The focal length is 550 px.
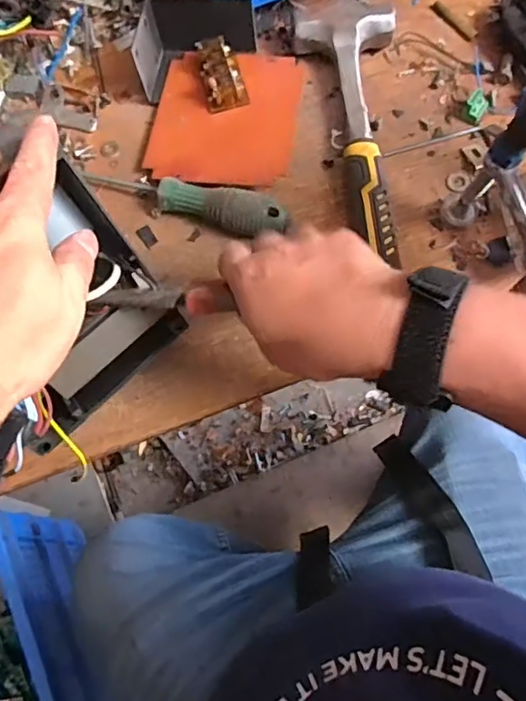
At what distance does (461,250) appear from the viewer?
44.6cm

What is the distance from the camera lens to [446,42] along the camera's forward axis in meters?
0.510

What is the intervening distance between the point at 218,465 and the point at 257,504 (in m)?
0.108

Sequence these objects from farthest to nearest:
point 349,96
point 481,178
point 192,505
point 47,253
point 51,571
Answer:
point 192,505, point 51,571, point 349,96, point 481,178, point 47,253

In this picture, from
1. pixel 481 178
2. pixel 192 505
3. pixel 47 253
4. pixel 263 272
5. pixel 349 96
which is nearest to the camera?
pixel 47 253

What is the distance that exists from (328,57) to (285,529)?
2.570 feet

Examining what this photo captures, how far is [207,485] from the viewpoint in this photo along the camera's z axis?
1038mm

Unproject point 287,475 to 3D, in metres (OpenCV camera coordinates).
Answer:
(0.046, 0.240, 1.045)

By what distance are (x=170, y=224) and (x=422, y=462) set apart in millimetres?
349

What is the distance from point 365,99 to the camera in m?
0.490

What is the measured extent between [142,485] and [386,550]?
65.4 centimetres

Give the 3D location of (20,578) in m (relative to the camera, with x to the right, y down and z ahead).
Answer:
(-0.319, 0.300, 0.718)

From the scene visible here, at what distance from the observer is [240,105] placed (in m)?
0.480

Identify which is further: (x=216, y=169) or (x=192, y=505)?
(x=192, y=505)

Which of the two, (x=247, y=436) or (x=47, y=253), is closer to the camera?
(x=47, y=253)

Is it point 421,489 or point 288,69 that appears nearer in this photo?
point 288,69

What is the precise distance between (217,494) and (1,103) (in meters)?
0.738

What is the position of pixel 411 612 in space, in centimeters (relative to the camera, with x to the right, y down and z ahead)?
(9.2, 16.2, 33.8)

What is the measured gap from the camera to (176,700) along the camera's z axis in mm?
466

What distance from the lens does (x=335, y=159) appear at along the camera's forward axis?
1.547ft

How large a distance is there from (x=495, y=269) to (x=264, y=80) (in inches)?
10.27

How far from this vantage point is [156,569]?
0.566 metres

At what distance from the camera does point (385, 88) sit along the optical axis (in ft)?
1.630
